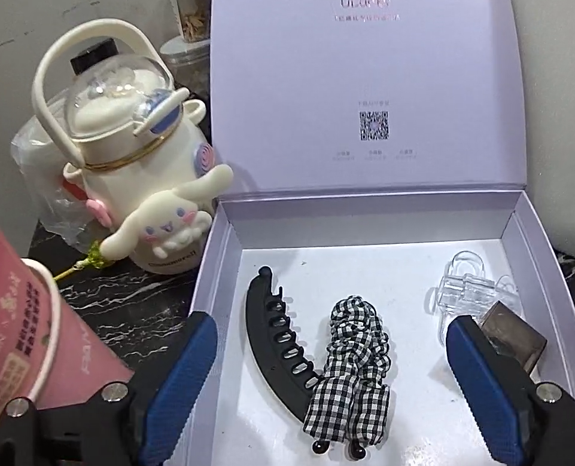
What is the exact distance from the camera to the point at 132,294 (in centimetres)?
28.9

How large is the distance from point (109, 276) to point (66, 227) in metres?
0.064

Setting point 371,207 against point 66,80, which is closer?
point 371,207

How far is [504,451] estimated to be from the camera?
0.202 ft

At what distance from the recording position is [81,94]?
0.642ft

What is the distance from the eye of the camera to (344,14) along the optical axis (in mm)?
217

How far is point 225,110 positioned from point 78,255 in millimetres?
216

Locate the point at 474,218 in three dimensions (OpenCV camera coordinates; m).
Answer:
(0.138, -0.010, 0.248)

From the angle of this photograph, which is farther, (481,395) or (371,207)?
(371,207)

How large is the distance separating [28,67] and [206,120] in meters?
0.329

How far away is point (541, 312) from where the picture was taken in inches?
7.71

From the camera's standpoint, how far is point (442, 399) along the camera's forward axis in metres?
0.196

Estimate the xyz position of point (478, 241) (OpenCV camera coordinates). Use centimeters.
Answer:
(15.2, 0.8, 26.4)

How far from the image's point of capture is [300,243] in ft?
0.935

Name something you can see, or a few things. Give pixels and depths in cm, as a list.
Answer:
- open lilac box (557, 294): 17.8 cm
- black banana hair clip (273, 348): 22.2 cm
- white Cinnamoroll bottle (139, 162): 20.7 cm
- black-and-white gingham clip (354, 377): 18.8 cm
- small grey square case (513, 339): 17.9 cm

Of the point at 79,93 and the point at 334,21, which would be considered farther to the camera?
the point at 334,21

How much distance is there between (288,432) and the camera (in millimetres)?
201

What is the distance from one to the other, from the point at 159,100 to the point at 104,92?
0.043 meters
